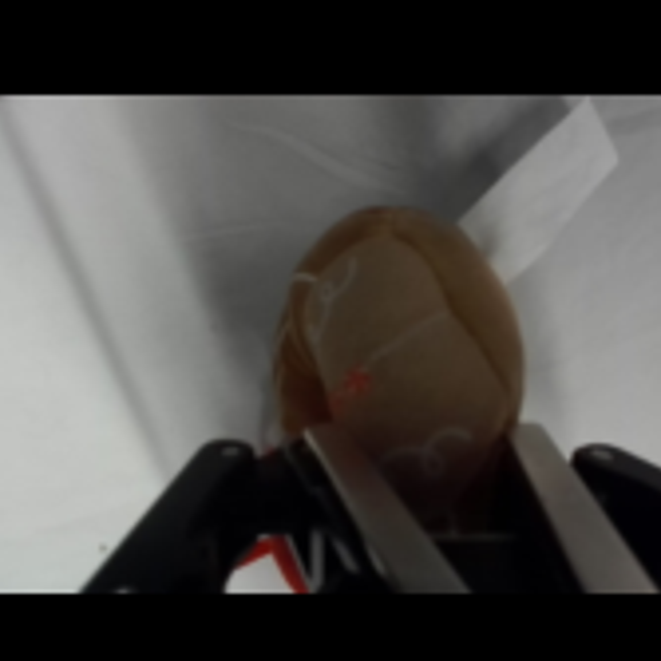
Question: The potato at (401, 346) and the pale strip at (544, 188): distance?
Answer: 9.9 centimetres

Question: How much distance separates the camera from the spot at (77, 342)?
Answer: 19.2 centimetres

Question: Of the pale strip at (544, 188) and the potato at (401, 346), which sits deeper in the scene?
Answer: the pale strip

